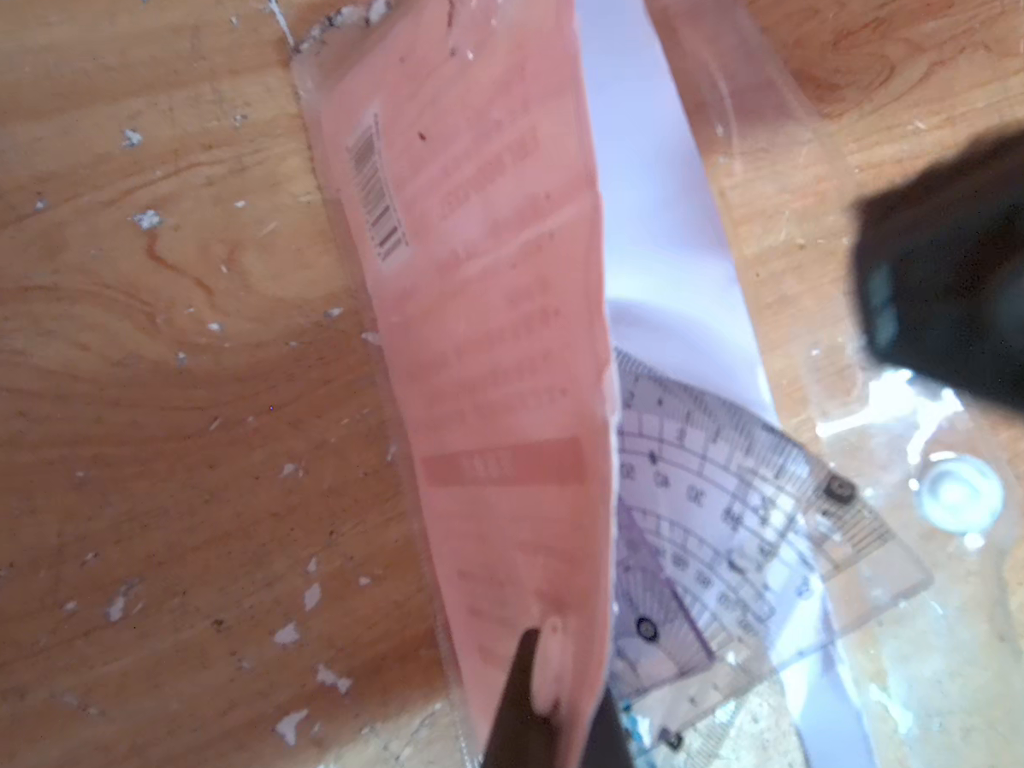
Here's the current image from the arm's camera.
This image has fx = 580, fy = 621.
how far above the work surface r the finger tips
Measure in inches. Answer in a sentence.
The drop is 1.6 in.
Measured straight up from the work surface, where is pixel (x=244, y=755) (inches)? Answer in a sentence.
It's 0.0 in up.
